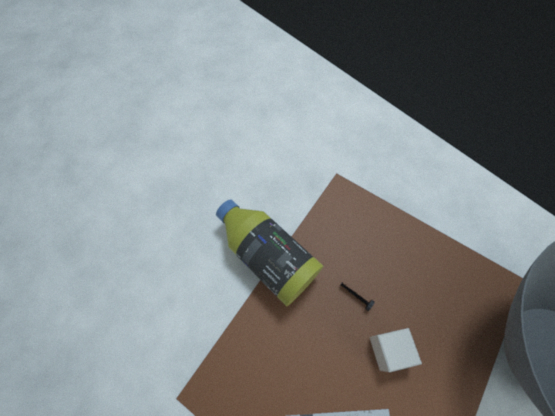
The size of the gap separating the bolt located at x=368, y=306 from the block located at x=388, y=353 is 1.1in.
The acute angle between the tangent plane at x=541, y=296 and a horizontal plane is 60°.
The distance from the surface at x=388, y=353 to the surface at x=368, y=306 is 2.2in.
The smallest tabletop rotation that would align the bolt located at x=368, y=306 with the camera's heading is 51°.
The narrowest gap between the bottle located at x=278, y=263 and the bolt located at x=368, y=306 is 1.2in.
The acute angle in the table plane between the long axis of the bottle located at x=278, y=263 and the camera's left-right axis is 45°.
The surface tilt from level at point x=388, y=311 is 0°.
